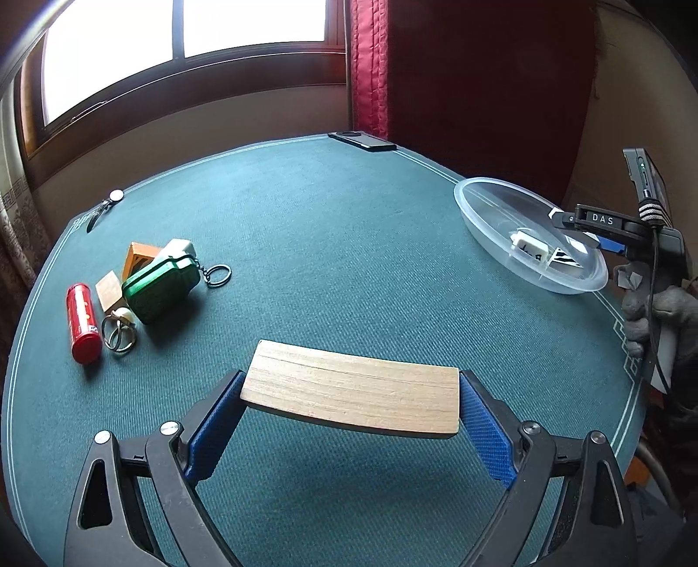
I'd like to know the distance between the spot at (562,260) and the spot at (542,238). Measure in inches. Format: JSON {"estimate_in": 4.0}
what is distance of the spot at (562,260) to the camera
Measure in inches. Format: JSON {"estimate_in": 8.4}
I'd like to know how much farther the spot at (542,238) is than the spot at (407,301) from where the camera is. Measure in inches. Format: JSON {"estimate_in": 3.6}
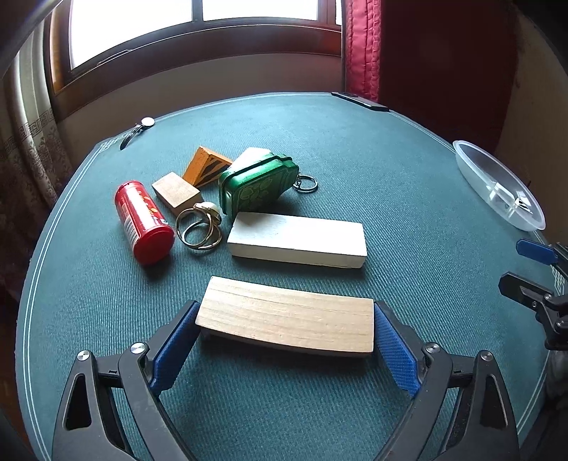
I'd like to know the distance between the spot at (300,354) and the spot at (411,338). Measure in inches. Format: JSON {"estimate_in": 2.3}
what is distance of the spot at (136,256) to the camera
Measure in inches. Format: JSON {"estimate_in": 4.9}
